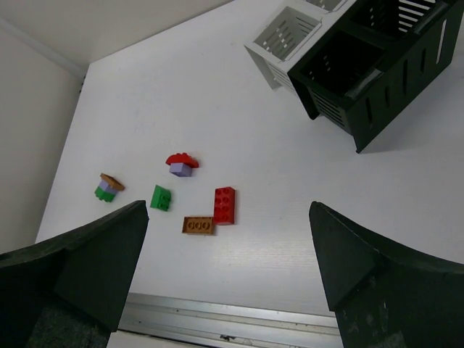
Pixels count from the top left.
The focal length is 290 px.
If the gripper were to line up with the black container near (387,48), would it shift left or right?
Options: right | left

right

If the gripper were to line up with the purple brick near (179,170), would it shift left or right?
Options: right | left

left

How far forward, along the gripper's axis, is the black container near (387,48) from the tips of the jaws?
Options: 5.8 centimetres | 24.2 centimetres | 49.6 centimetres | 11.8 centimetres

24.2 centimetres

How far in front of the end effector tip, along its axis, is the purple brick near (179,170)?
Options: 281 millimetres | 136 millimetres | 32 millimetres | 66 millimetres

281 millimetres

